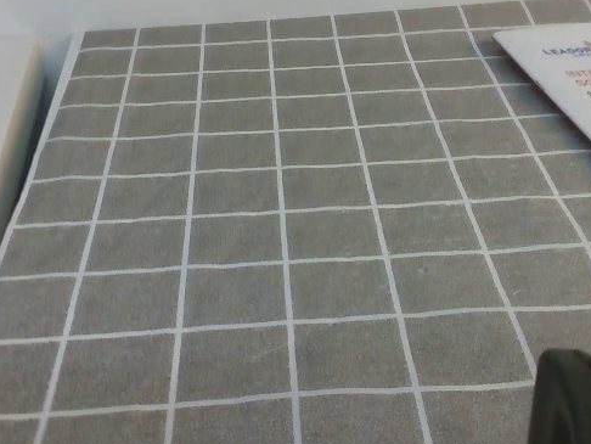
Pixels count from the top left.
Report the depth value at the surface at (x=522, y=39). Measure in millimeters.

532 millimeters

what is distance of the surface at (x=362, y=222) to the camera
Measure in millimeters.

391 millimeters

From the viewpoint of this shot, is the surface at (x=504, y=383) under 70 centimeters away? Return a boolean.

true

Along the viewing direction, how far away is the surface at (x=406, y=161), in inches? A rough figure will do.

17 inches

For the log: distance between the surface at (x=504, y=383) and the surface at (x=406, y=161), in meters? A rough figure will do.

0.17 meters

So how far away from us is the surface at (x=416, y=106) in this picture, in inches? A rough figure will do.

19 inches

